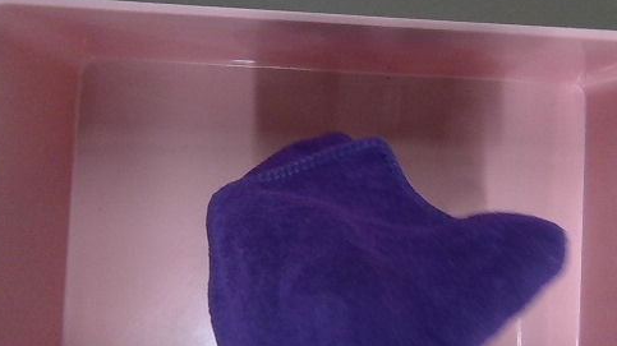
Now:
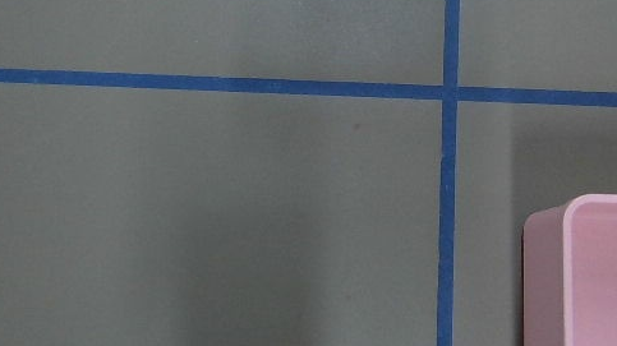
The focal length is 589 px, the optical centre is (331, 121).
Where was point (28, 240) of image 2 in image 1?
out of view
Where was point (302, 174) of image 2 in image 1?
out of view
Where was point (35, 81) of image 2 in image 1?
out of view
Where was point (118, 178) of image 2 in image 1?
out of view
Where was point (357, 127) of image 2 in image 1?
out of view
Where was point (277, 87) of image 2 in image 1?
out of view
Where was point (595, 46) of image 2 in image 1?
out of view
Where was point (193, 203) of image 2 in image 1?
out of view
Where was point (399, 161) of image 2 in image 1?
out of view
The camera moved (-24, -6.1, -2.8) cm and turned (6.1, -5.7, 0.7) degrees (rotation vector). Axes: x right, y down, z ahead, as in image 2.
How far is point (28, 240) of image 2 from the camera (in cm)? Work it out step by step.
Match in image 1: out of view, so can't triangulate
Depth ≈ 39.9 cm
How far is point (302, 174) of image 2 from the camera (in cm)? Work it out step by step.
Match in image 1: out of view, so can't triangulate
Depth ≈ 40.1 cm
